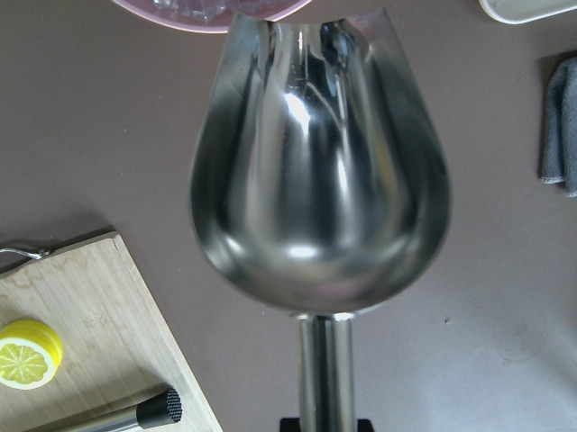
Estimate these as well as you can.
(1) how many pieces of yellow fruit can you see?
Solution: There is one piece of yellow fruit.
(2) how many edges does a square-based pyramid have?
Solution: A square-based pyramid has eight edges.
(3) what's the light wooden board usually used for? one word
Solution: Chopping
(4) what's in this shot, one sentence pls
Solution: A shiny metal scoop is held over a grey-brown table, with a pink bowl at the top, a wooden board with a cut lemon at the lower left and a grey cloth on the right.
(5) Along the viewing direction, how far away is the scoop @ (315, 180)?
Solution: ~12.6 centimetres
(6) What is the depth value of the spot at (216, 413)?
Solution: ~45.6 centimetres
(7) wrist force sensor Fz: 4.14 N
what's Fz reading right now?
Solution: 4.14 N
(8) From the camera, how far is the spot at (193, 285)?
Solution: ~40.1 centimetres
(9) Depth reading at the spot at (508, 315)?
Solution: ~44.5 centimetres
